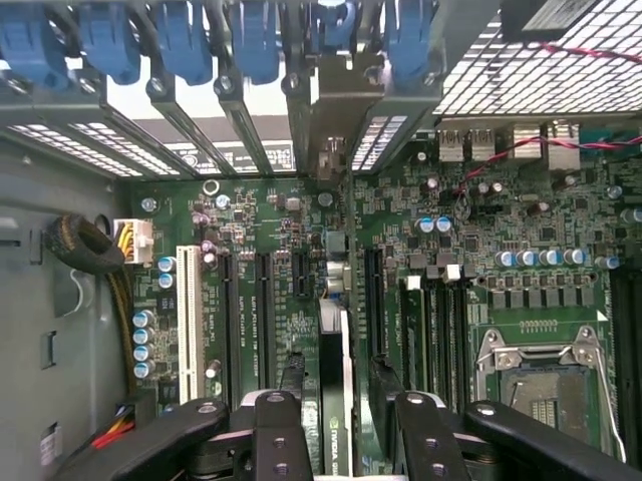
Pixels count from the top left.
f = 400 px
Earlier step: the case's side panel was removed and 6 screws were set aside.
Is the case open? Yes, the inside of the case is exposed.
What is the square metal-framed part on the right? A CPU socket
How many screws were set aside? 6 screws
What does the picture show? A black gripper reaches into an open computer case with a green motherboard and a card standing in one of its slots.
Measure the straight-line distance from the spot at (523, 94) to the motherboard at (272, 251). 14.5cm.
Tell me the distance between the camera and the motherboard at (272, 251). 22.5cm.
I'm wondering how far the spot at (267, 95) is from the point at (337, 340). 9.1cm.
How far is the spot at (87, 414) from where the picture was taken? 18.6cm.
